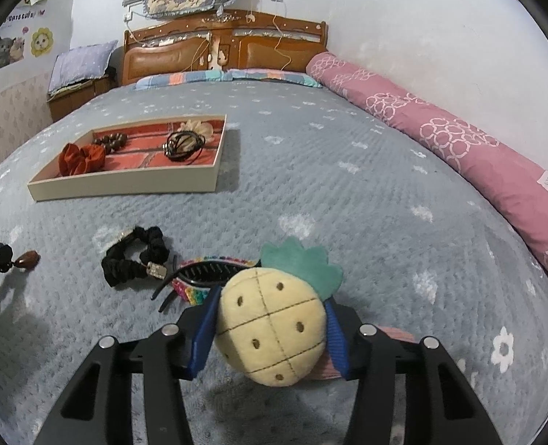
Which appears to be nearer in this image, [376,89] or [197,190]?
[197,190]

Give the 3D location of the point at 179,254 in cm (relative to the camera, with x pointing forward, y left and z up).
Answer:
(18.2, 8.2, -2.8)

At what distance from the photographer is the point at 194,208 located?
23.0cm

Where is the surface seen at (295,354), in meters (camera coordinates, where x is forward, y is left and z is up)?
(0.079, -0.009, -0.053)

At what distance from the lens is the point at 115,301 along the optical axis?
0.136 meters

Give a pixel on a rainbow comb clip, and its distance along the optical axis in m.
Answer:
(205, 277), 0.147 m

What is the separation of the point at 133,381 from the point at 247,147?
35.2cm

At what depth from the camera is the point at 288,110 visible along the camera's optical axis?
0.606 metres

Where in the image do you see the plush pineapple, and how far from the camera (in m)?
(271,332), 0.083 m

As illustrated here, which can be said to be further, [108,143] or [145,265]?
[108,143]

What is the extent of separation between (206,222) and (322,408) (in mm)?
188

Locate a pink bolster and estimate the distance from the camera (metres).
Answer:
(450, 135), 0.448 metres

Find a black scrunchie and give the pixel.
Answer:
(136, 257)

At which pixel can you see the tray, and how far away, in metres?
(121, 187), 0.228 metres

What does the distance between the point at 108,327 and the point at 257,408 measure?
118 millimetres

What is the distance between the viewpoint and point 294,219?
228 mm

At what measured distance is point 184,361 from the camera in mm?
59

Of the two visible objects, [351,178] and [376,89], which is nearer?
[351,178]

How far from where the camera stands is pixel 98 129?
0.360 m

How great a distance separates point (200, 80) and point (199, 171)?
133.5 centimetres

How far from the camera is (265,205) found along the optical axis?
0.796 feet

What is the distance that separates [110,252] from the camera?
0.508 feet
